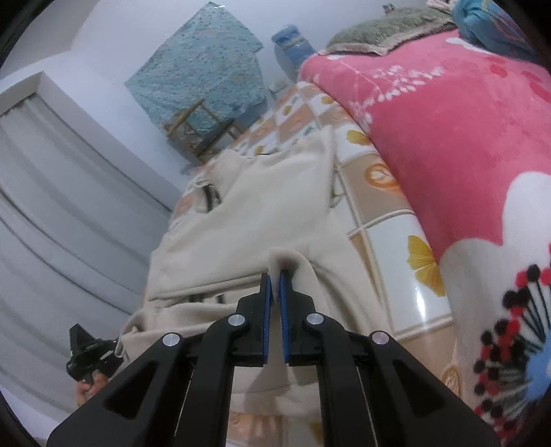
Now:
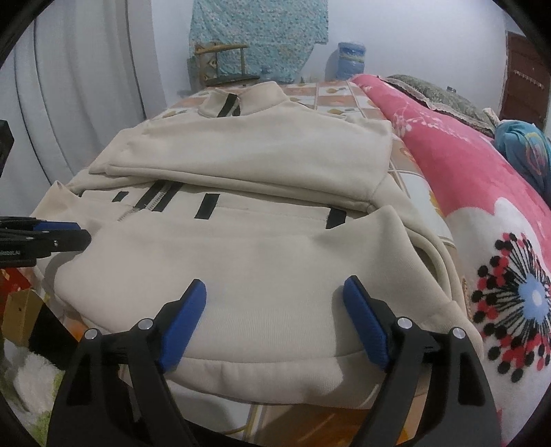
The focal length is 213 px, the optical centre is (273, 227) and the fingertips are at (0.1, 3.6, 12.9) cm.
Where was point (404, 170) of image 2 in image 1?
[373, 219]
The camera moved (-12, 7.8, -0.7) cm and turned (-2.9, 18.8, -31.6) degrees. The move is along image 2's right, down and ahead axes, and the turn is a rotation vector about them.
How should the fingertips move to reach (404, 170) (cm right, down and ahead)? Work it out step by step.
In image 1: (373, 219)
Lens distortion: too large to triangulate
Depth by eye ≈ 19.5 cm
Right of the camera ≈ 14.3 cm
Down from the camera ≈ -6.2 cm
Offset = (right, down, depth) − fingertips = (14.3, -6.2, 19.5) − (0.1, 3.6, 12.9) = (14.2, -9.8, 6.6) cm
If I closed now, would that point be between the fingertips? no
